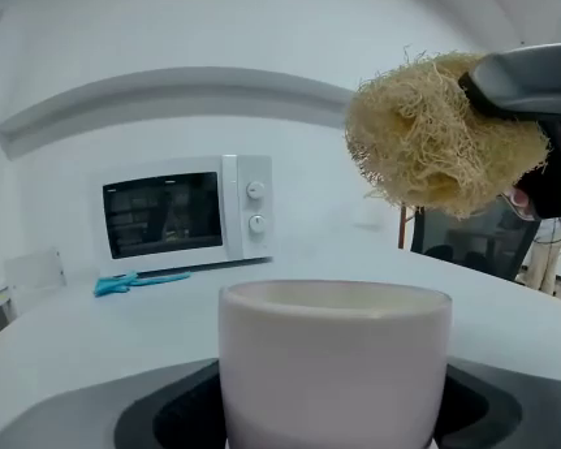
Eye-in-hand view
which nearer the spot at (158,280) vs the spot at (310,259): spot at (158,280)
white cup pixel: (336,393)
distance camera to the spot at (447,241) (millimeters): 570
